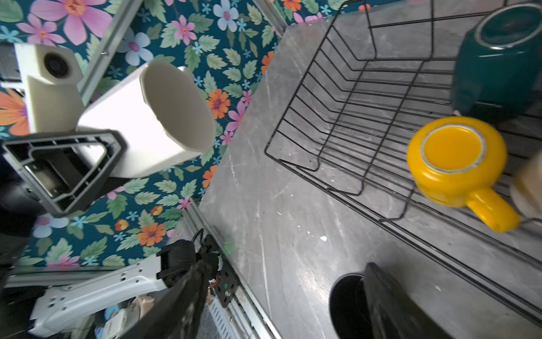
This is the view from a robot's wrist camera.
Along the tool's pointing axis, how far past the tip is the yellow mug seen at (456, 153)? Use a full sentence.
The remaining forward travel before the fingers are even with the yellow mug seen at (456, 153) is 11.1 cm.

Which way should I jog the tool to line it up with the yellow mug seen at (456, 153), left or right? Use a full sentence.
To grasp the yellow mug seen at (456, 153), the jaws have to slide right.

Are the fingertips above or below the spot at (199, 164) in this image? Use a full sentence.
In the image, the fingertips are below the spot at (199, 164).

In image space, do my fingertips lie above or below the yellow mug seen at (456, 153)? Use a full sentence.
The fingertips appear below the yellow mug seen at (456, 153) in the picture.

